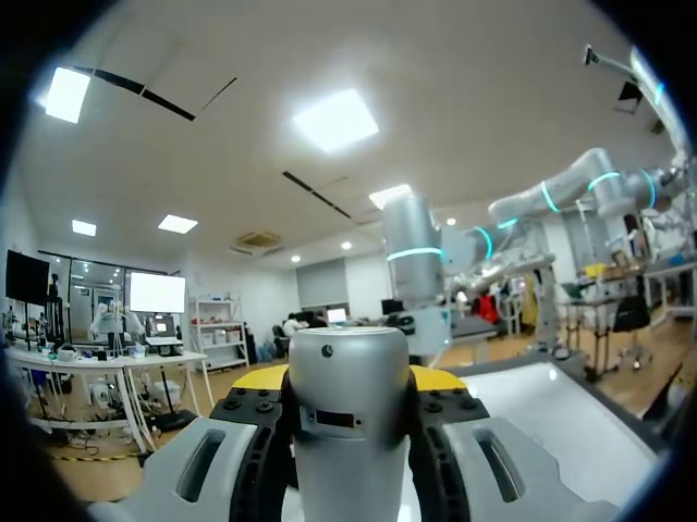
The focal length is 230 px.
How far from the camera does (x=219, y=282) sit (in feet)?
15.119

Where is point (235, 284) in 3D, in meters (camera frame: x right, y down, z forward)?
(-2.798, 0.367, 4.962)

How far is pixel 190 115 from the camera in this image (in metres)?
1.233

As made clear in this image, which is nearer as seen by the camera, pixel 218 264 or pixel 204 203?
pixel 204 203

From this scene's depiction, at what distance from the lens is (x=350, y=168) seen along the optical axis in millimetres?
2562

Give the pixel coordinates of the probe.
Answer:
(349, 424)

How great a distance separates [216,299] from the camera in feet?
13.893

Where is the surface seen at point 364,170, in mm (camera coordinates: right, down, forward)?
(126, -1210, 2644)

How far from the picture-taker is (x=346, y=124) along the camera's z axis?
1758mm

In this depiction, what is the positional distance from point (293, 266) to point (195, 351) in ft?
11.234

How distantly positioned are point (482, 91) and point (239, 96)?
209.5cm

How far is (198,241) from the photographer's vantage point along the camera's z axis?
3811 millimetres

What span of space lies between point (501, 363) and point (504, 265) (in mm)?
951

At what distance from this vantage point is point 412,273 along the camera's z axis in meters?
0.370

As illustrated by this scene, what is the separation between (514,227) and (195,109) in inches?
89.26

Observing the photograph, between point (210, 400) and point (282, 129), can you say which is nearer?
point (210, 400)

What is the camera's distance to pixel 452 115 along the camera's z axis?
1750mm

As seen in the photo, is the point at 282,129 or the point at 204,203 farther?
the point at 204,203
